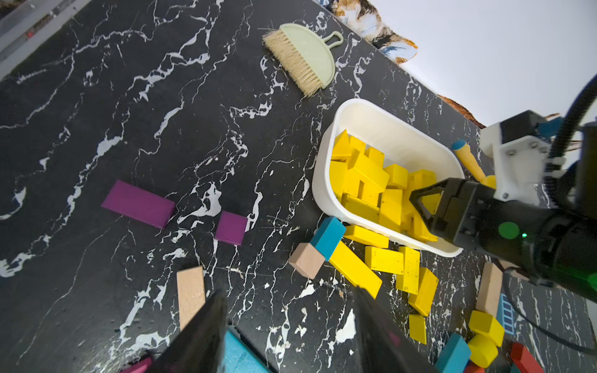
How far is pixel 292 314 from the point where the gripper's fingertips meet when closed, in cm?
18.9

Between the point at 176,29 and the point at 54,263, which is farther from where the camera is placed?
the point at 176,29

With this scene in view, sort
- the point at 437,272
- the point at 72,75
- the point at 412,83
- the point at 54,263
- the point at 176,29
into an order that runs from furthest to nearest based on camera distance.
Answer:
the point at 412,83, the point at 437,272, the point at 176,29, the point at 72,75, the point at 54,263

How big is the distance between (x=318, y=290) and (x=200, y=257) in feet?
0.50

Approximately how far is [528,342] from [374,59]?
1.911ft

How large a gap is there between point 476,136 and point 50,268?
0.75 meters

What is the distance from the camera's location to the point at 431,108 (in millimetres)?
461

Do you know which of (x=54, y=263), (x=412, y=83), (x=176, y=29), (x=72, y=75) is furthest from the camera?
(x=412, y=83)

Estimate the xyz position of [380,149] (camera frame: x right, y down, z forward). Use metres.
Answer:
(0.154, -0.053, 0.364)

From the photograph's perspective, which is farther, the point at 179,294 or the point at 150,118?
the point at 150,118

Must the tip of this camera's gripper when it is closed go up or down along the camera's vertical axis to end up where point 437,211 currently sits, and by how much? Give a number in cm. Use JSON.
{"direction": "up", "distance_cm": 2.0}

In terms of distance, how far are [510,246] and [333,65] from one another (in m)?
0.33

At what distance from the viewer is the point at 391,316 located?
0.989ft

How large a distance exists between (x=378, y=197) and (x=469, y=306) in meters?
0.24

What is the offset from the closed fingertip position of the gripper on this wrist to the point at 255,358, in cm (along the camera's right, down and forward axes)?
(-3.9, 12.3, 12.4)

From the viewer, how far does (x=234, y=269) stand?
0.804 feet

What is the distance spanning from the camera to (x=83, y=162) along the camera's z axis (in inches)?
8.62

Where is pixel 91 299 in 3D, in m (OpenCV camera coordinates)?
(-0.189, 0.104, 0.196)

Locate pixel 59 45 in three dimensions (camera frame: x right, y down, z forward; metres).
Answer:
(-0.265, -0.146, 0.237)

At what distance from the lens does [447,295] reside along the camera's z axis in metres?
0.35

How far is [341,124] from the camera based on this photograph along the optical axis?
32.6cm

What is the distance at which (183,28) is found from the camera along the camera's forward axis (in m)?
0.30

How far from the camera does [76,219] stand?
0.21m

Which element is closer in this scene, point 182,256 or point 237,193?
point 182,256

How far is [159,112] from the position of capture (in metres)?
0.26

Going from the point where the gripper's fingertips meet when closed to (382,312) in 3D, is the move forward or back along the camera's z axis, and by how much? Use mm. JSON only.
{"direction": "back", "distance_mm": 17}

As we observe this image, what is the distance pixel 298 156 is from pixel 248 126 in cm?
8.1
